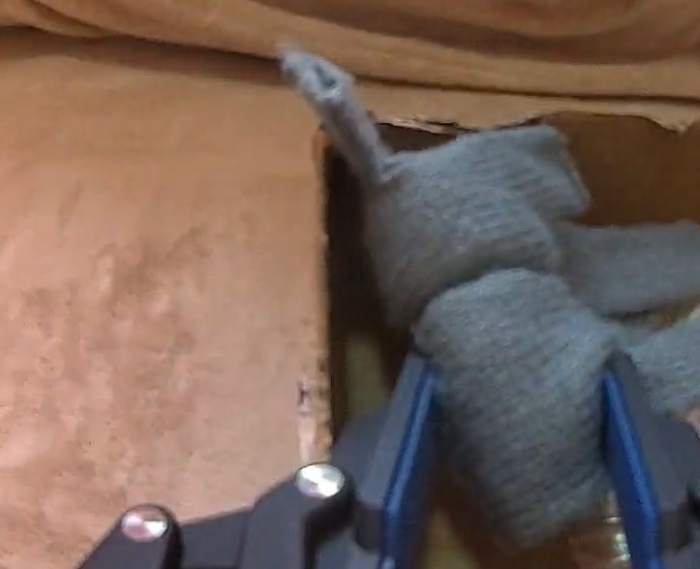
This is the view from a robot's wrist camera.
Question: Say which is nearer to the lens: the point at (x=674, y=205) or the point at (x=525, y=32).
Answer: The point at (x=674, y=205).

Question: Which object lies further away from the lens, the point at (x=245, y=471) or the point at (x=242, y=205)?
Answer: The point at (x=242, y=205).

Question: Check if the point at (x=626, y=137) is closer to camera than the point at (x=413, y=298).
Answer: No.

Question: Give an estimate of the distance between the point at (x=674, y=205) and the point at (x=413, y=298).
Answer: ~111 millimetres.

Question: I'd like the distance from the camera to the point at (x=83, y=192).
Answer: ~240 millimetres.

